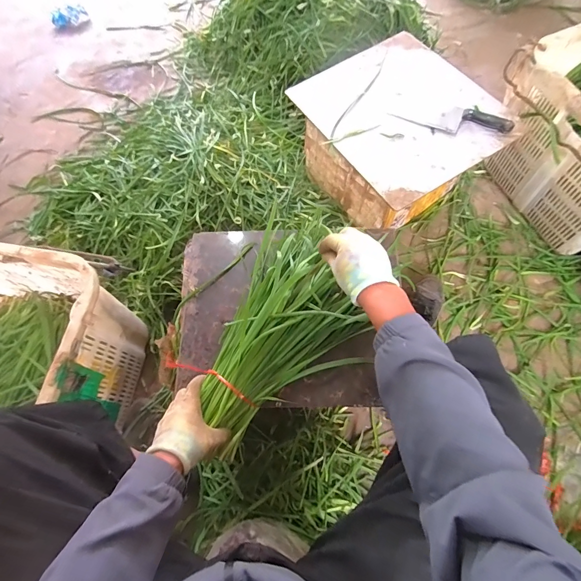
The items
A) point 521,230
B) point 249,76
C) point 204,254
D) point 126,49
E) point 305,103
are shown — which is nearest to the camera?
point 204,254

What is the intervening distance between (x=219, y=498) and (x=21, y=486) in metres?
0.453

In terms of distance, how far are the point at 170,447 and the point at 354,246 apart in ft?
1.234

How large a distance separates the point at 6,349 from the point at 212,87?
1.121m

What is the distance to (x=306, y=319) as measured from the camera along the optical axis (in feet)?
1.977

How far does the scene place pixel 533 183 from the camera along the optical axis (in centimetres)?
93.0

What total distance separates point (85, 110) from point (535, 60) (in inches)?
59.01

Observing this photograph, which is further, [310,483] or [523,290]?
[523,290]

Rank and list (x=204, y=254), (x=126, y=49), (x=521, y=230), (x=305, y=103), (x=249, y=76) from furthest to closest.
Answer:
(x=126, y=49), (x=249, y=76), (x=521, y=230), (x=305, y=103), (x=204, y=254)

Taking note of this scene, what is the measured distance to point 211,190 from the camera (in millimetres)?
1039

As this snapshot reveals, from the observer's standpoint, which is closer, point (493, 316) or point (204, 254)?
point (204, 254)

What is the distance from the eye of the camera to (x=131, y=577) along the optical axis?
1.276 ft

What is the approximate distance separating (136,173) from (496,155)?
1.098 meters

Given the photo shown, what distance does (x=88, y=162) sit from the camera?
1.194 meters

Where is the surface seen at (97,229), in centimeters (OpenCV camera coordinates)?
(-58.4, -18.4, 103.3)

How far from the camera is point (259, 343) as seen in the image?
573 millimetres

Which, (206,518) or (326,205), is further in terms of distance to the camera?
(326,205)

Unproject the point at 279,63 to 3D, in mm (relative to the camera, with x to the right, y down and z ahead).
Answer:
(-38, -794, 1192)

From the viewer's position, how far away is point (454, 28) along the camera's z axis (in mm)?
1356

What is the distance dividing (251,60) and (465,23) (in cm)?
88.3

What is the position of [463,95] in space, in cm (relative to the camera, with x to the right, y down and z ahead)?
(42.1, -47.6, 83.1)

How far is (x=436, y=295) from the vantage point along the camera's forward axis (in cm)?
90.7

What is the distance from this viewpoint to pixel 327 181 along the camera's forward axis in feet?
3.416
